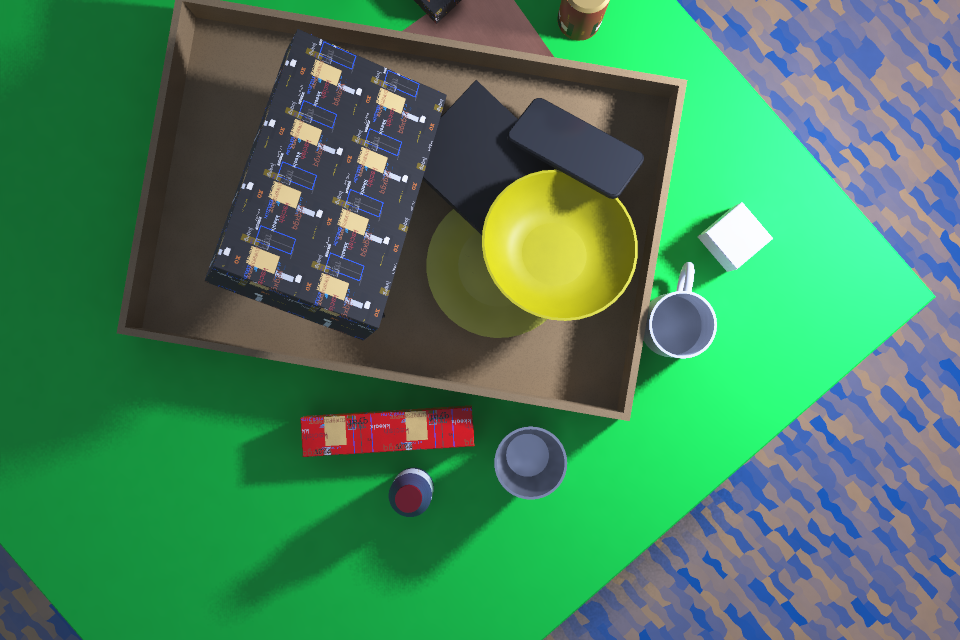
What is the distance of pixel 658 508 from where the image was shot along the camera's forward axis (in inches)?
58.45

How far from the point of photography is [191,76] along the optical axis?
1490 mm

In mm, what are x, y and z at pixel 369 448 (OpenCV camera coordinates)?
(-130, 151, 1444)

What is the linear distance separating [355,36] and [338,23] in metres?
0.035

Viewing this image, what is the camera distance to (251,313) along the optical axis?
1.485 metres

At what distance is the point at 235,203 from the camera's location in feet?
4.193

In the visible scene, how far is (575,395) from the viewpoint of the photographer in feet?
4.868

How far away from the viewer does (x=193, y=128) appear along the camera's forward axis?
1.489 meters

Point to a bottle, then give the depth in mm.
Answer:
[411,492], 1378 mm

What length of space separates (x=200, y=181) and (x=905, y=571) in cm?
144.5

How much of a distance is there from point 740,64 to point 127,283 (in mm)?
1252

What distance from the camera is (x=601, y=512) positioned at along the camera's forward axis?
58.45 inches

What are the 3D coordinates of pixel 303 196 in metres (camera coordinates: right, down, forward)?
(-0.188, -0.132, 1.305)

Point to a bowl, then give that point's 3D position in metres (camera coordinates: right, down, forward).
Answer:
[559, 246], at (0.093, -0.086, 1.434)

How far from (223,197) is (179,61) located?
168 millimetres

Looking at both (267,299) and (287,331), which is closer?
(267,299)

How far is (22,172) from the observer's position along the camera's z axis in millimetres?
1491

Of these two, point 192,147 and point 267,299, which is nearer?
point 267,299
